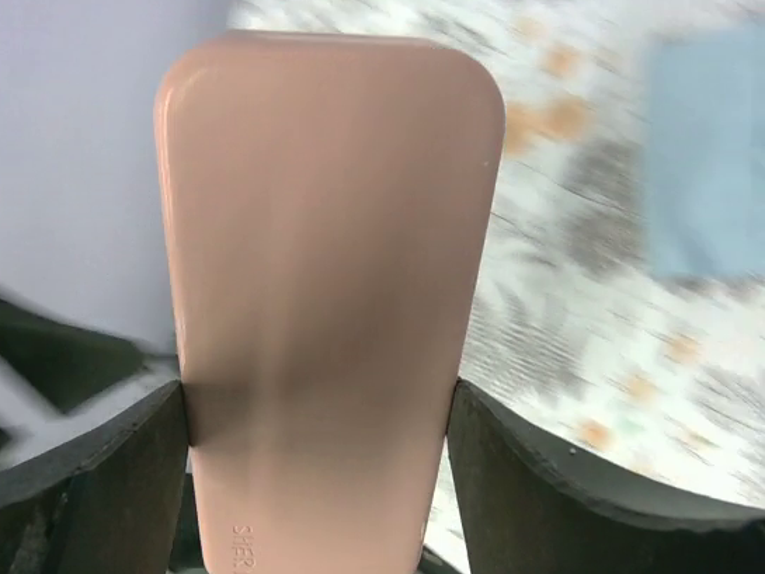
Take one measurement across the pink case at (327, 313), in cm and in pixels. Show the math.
Physical size ≈ 6.6 cm
Opposite edges: (175, 310), (468, 316)
Size in pixels = √((468 − 175)² + (316 − 310)²) = 293 px
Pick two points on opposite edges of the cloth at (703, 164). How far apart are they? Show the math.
Physical size ≈ 13.7 cm
Opposite edges: (703, 35), (703, 277)
Size in pixels = 277 − 35 = 242 px
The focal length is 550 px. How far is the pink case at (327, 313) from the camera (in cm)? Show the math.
Depth = focal length × physical size / size in pixels = 550 × 6.6 / 293 = 12.4 cm
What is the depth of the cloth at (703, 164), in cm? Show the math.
Depth = focal length × physical size / size in pixels = 550 × 13.7 / 242 = 31.1 cm
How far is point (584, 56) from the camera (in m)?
0.36
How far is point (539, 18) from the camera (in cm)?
37.7
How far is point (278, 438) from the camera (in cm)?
14.0
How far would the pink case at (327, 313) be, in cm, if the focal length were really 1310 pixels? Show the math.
Depth = focal length × physical size / size in pixels = 1310 × 6.6 / 293 = 29.5 cm
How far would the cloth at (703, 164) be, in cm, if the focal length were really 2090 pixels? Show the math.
Depth = focal length × physical size / size in pixels = 2090 × 13.7 / 242 = 118.3 cm
